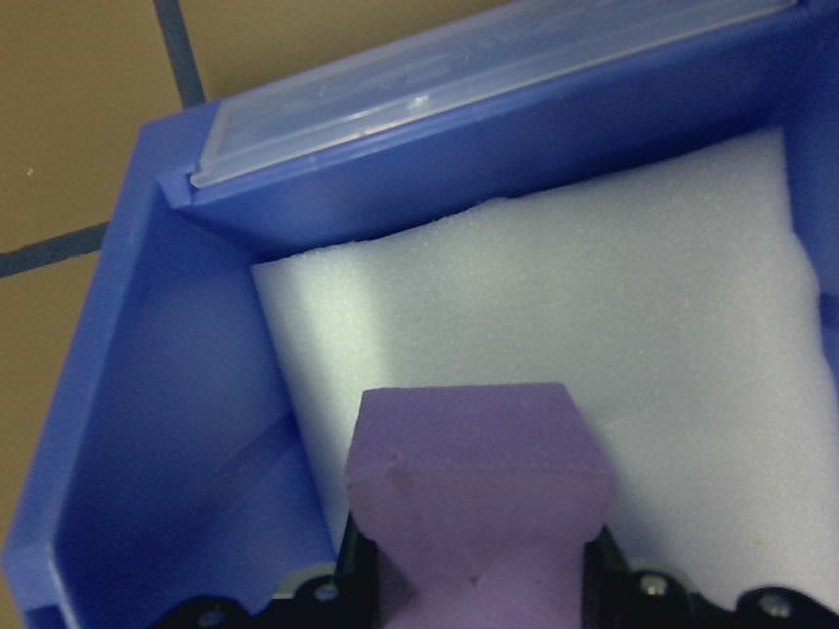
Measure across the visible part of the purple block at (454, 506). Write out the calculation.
True size ≈ 5.4 cm
Edge pixels: (351, 506), (608, 506)
Size in the image = 608 − 351 = 257 px
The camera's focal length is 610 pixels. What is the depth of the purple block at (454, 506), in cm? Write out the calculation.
Distance from the camera = focal length × true size ÷ size in the image = 610 × 5.4 ÷ 257 = 12.8 cm
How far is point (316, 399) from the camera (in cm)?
21.3
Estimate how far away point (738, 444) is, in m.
0.19
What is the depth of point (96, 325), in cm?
14.2
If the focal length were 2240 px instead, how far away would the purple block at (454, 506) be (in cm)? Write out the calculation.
Distance from the camera = focal length × true size ÷ size in the image = 2240 × 5.4 ÷ 257 = 47.1 cm
